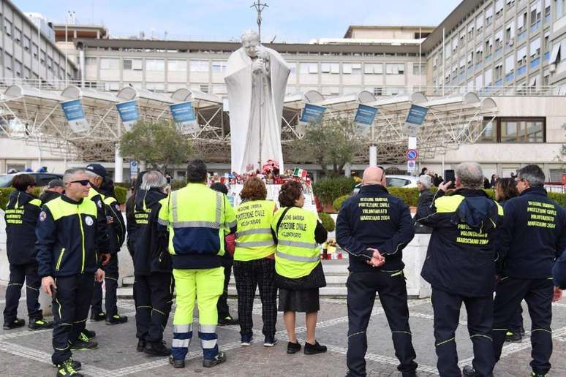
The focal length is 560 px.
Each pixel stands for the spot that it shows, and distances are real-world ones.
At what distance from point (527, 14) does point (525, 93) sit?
6921 millimetres

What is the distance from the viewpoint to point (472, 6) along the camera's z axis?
54562mm

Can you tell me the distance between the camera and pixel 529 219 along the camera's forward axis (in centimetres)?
484

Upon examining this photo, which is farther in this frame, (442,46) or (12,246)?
(442,46)

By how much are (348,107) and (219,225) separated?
1161 inches

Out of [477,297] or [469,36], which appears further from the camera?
[469,36]

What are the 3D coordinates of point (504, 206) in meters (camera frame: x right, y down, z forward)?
(2.00, 0.16, 4.99)

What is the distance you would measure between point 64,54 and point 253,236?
6770 cm

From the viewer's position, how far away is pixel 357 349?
4.59 meters

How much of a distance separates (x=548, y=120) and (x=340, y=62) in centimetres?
2594

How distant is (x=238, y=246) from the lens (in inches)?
231

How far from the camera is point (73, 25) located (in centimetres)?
7062

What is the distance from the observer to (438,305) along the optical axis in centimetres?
445

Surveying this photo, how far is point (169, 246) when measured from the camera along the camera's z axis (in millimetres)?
5215

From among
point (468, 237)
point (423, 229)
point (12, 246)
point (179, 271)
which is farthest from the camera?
point (423, 229)

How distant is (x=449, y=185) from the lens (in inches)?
194

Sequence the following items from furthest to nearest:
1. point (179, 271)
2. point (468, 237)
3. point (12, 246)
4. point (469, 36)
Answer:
point (469, 36)
point (12, 246)
point (179, 271)
point (468, 237)

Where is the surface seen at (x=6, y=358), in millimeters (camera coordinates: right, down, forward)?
(-2697, 1657, 5410)

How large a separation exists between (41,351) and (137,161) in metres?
27.5

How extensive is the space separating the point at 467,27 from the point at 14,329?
2260 inches

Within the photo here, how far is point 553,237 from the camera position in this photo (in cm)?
491

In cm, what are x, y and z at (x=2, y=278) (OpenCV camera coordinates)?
(-522, 167, 1034)

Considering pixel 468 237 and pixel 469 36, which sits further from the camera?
pixel 469 36
